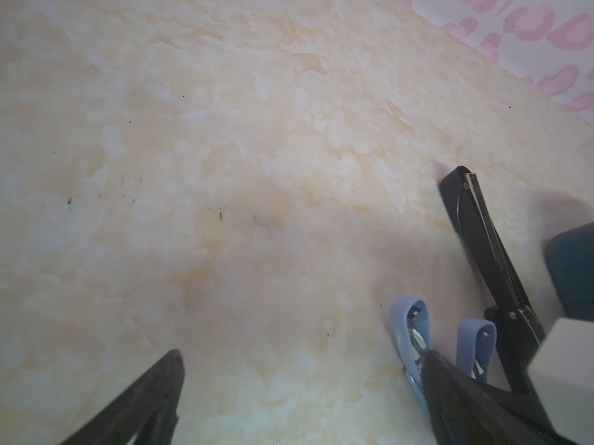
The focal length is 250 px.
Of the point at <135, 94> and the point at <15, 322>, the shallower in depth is the point at <15, 322>.
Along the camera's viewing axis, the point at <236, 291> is 180 millimetres out.
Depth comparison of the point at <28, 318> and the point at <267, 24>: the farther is the point at <267, 24>.
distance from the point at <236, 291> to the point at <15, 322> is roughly 119 millimetres
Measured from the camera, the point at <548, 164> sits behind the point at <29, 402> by 248 millimetres.
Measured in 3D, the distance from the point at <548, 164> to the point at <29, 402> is 610 millimetres.
